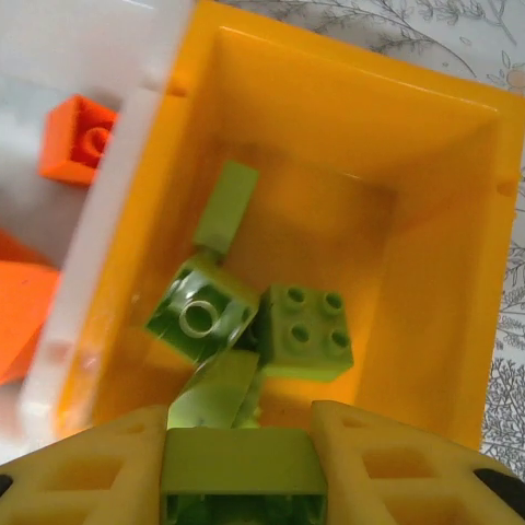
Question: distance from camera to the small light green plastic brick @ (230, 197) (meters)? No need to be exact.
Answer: 0.18 m.

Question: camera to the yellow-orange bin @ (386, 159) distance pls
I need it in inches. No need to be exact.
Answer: 7 in.

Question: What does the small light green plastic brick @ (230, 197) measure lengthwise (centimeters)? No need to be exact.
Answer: 4 cm.

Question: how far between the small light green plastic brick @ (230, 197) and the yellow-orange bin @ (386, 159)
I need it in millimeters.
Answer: 73 mm.

